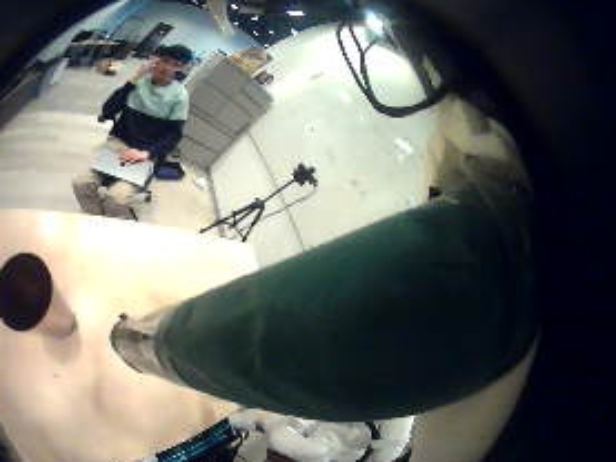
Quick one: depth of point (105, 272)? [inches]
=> Its depth is about 8.2 inches.
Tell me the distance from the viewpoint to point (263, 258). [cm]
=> About 142.8 centimeters from the camera.
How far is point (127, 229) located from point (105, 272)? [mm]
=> That's roughly 171 millimeters.
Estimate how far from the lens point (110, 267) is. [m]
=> Depth: 0.226 meters.
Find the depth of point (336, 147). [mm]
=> Maybe 1405 millimeters.
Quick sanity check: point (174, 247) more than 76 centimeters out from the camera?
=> No
